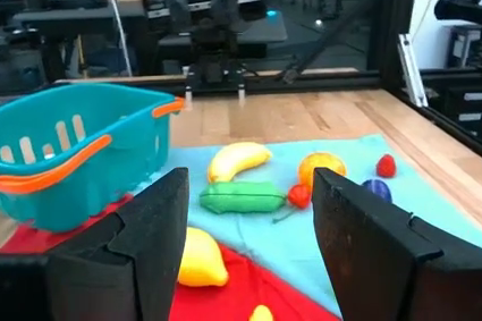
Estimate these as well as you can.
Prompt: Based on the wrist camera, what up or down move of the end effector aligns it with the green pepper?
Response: 14.6 centimetres down.

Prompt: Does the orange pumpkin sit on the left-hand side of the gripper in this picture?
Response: Nope.

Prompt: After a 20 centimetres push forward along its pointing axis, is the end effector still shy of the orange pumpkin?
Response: Yep.

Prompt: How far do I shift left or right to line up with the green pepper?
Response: 0.2 centimetres to the left.

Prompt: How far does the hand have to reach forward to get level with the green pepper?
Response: 23.0 centimetres.

